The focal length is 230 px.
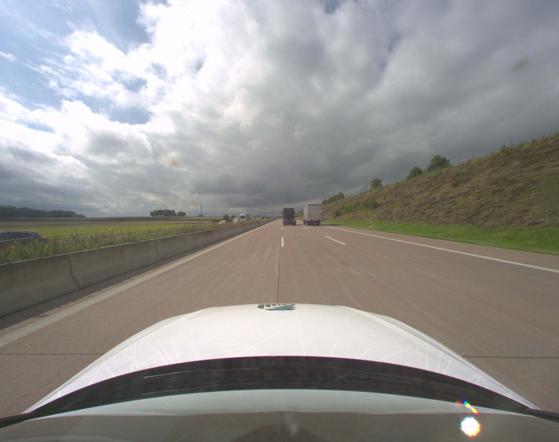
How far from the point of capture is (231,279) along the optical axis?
5.79 meters

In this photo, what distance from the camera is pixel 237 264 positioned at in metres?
7.51

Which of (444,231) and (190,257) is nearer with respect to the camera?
(190,257)

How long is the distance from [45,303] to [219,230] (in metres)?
13.2

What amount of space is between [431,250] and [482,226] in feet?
37.1

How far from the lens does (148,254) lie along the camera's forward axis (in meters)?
7.95

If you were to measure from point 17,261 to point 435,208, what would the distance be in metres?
31.8

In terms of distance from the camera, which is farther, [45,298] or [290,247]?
[290,247]

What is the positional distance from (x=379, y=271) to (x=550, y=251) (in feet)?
27.0

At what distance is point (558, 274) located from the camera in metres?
6.09

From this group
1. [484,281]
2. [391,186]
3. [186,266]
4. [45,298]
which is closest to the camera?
[45,298]

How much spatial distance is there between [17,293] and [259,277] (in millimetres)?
4578

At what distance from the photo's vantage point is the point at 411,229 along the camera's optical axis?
2380 centimetres

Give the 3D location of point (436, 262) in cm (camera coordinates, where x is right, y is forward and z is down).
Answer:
(501, 753, 132)

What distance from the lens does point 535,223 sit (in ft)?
47.4

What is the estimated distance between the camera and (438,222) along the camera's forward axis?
2293 cm

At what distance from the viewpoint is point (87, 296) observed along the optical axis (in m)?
4.56

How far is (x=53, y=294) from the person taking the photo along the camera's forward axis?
4461 mm

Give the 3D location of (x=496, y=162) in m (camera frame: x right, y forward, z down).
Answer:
(24.80, 26.94, -6.61)

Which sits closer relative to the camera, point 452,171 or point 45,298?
point 45,298

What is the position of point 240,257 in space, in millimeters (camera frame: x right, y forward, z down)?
(-1551, 9048, 1413)

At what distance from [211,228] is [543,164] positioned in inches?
1085

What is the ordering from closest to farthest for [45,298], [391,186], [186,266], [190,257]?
[45,298] < [186,266] < [190,257] < [391,186]
